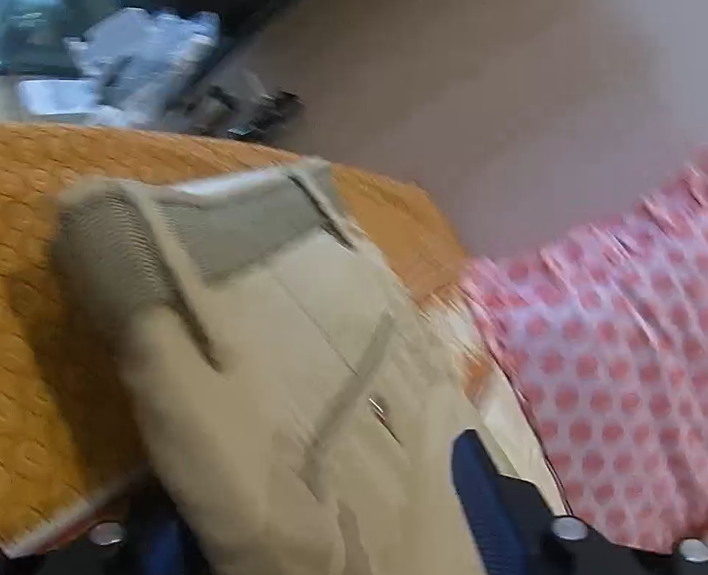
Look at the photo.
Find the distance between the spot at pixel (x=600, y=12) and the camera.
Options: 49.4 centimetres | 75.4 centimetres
49.4 centimetres

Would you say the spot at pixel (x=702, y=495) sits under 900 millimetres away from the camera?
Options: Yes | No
Yes

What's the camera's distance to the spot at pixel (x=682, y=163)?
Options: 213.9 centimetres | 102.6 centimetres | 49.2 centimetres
49.2 centimetres

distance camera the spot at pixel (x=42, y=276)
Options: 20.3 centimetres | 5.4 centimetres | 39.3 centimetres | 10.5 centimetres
10.5 centimetres

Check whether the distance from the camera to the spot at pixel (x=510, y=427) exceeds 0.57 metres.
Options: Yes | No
No

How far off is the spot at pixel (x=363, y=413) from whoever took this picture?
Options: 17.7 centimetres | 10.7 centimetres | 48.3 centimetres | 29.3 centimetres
17.7 centimetres

